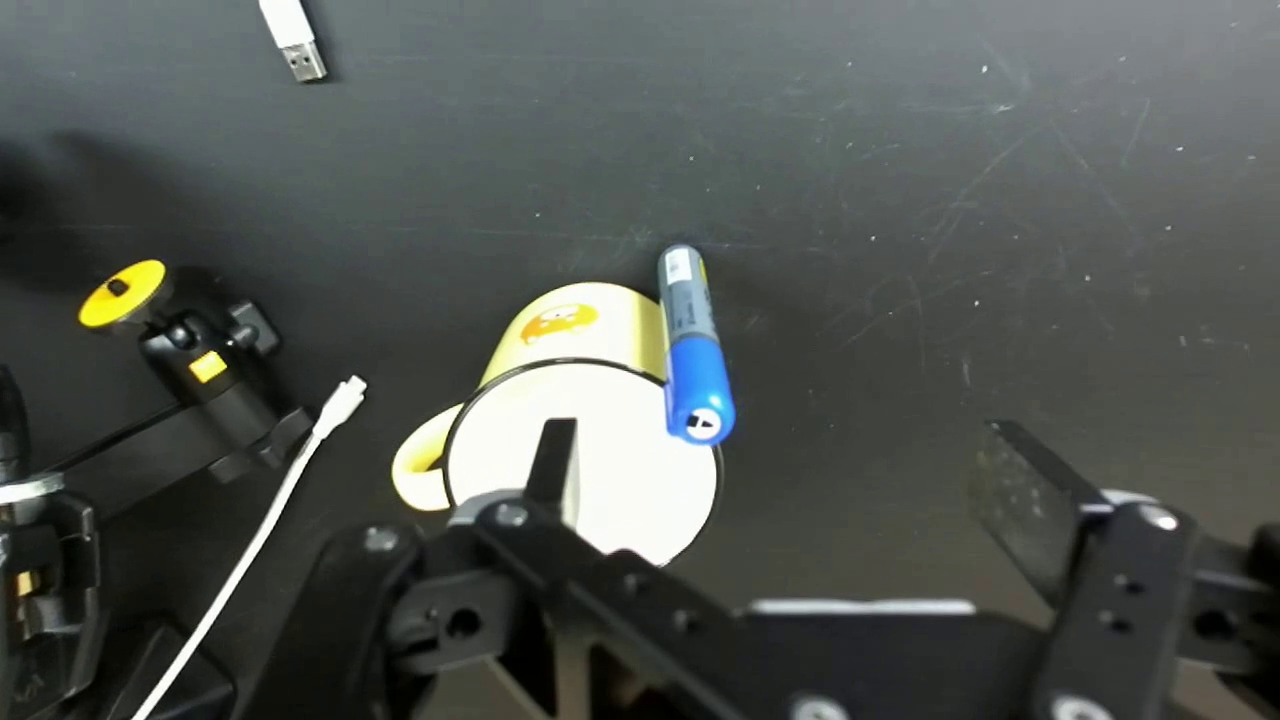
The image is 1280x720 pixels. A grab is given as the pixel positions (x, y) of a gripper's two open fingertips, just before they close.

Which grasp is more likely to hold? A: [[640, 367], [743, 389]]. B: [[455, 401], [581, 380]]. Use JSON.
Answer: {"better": "A", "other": "misses"}

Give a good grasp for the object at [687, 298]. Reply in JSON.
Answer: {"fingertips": [[628, 374], [760, 357]]}

